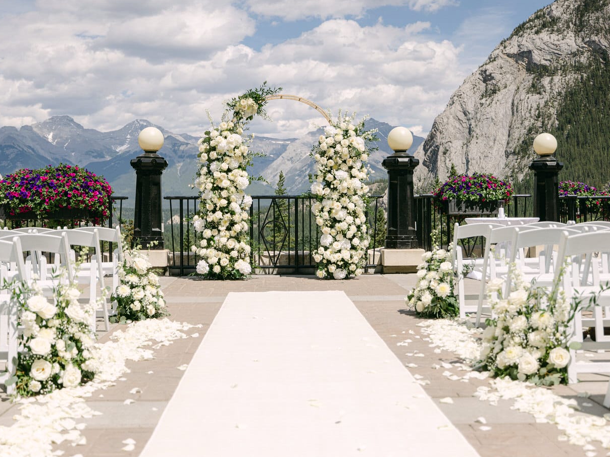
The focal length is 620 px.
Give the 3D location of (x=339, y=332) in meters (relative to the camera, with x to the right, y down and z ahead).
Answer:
(0.28, 0.88, 5.26)

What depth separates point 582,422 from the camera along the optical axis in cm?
299

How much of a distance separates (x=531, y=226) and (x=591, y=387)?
1.79m

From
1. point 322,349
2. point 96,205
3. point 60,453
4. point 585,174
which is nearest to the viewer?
point 60,453

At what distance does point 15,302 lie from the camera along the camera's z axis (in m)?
3.52

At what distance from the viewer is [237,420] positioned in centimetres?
305

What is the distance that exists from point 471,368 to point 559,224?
212 centimetres

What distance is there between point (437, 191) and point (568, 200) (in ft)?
8.26

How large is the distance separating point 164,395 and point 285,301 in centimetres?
353

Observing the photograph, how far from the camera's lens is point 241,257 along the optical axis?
360 inches

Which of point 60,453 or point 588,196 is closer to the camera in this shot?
point 60,453

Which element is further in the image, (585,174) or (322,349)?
(585,174)

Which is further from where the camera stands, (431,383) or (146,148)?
(146,148)

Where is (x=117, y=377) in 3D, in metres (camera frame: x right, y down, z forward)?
(-1.17, 0.93, 3.87)

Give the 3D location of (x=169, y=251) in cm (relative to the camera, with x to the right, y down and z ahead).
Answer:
(-224, 38, 1028)

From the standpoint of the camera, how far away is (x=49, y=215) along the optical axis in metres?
8.67

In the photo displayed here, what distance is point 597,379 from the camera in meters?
3.83

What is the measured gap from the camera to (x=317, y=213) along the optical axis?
9.22m

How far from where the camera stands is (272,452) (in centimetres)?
266

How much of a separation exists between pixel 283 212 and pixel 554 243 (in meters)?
6.50

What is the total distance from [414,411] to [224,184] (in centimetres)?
618

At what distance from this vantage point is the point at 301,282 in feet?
29.0

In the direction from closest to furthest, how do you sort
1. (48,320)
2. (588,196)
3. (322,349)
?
1. (48,320)
2. (322,349)
3. (588,196)
